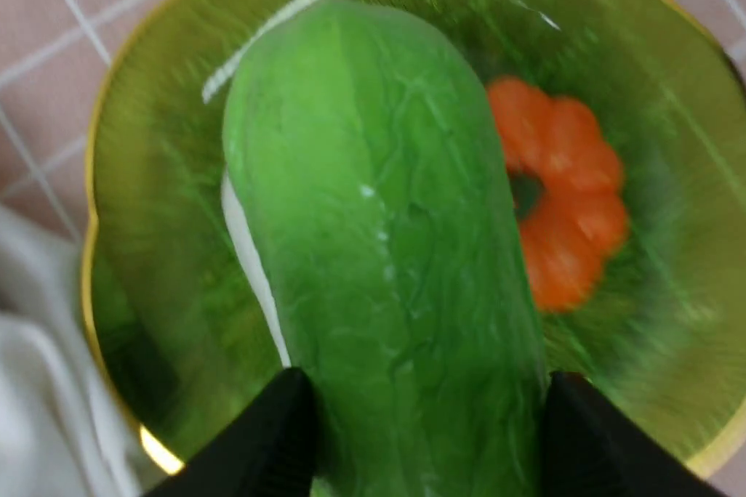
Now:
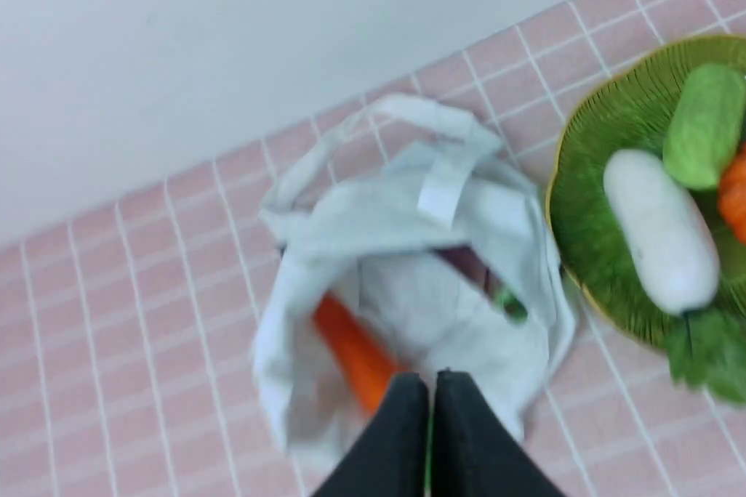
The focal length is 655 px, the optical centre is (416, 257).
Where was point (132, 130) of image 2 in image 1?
out of view
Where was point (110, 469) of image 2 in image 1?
out of view
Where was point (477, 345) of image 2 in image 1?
out of view
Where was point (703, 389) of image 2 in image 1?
out of view
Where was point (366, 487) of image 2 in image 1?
on the gripper
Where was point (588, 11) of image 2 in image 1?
out of view
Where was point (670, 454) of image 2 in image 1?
out of view
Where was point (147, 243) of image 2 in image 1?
out of view
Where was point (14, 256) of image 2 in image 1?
out of view
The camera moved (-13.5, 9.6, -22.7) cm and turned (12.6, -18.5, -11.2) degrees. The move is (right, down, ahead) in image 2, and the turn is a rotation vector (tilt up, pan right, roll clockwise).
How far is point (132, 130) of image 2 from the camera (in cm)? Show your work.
Match in image 1: out of view, so can't triangulate
Estimated depth ≈ 50.0 cm
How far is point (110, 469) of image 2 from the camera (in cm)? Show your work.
Match in image 1: out of view, so can't triangulate
Estimated depth ≈ 49.4 cm
